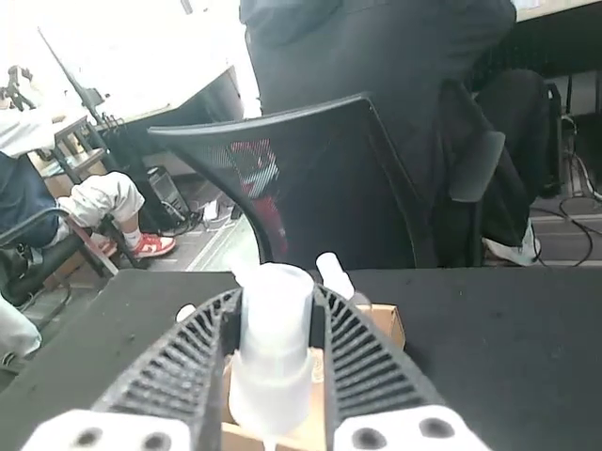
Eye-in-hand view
From where the camera sits, does the spot at pixel (388, 431) lie nearer than the spot at pixel (365, 289)? Return a boolean. Answer: true
Note to self: check how much farther the spot at pixel (114, 54) is from the camera than the spot at pixel (255, 212). A rough figure will do. Answer: Just about 110 centimetres.
i need the depth for the spot at pixel (178, 185)
A rough figure will do. Answer: 210 centimetres or so.
Estimate depth: the spot at pixel (452, 397). A rough figure will do. Answer: Its depth is about 36 centimetres.
I need to know if the spot at pixel (573, 143) is closer than 70 centimetres to the camera. Return a boolean. Answer: false
What's the distance between the spot at pixel (255, 212) and the spot at pixel (573, 143)? A rough figure will do. Answer: Just about 126 centimetres.
How far is the spot at pixel (114, 54) located from the spot at pixel (178, 185)? A rough figure will do. Answer: About 63 centimetres.
